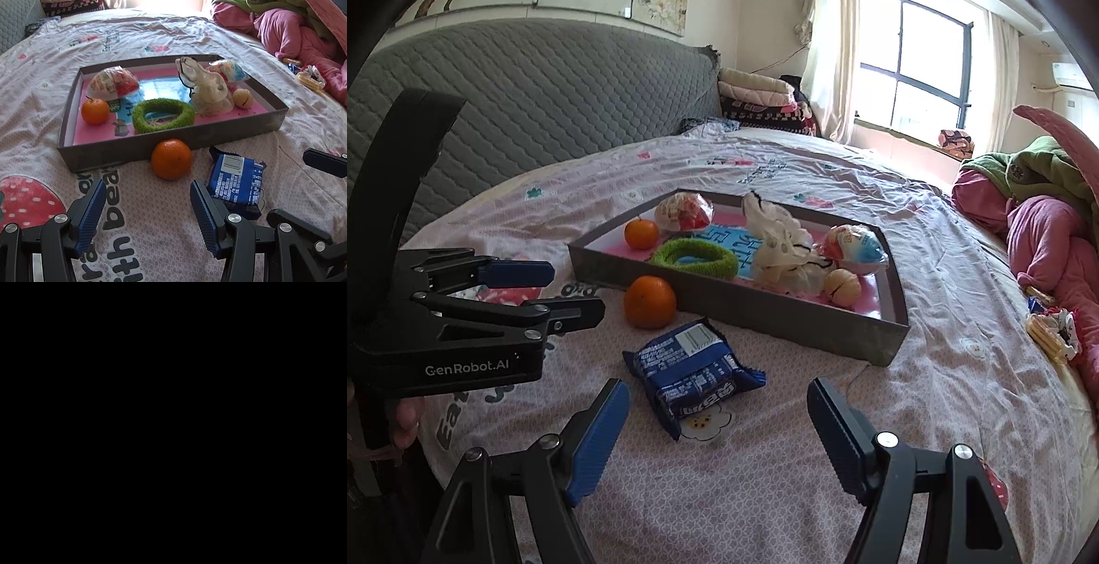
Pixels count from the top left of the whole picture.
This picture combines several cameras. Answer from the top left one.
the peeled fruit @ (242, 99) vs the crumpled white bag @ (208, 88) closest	the crumpled white bag
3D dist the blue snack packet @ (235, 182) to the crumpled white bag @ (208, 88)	115 millimeters
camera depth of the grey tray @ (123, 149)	169 millimeters
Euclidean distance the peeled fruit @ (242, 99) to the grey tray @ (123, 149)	180 millimeters
